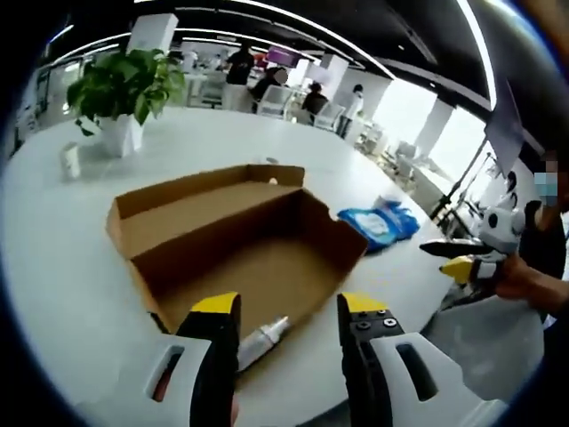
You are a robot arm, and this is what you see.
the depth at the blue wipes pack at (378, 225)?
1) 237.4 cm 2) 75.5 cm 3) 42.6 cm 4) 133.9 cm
3
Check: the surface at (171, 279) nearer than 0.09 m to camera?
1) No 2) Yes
1
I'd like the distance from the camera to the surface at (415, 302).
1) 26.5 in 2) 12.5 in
2
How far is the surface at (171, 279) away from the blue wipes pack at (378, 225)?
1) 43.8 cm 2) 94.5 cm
1
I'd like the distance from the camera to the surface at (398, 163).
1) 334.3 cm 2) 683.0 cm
1
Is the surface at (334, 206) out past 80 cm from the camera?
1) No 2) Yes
1
